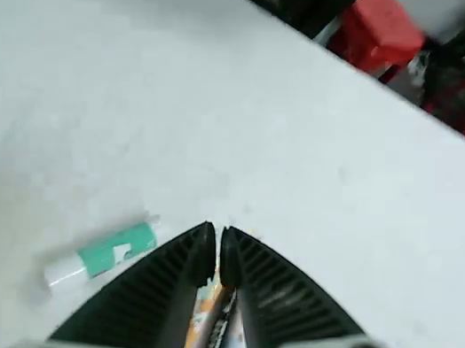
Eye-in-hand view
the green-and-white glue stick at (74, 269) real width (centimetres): 2
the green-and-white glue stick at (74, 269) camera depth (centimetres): 24
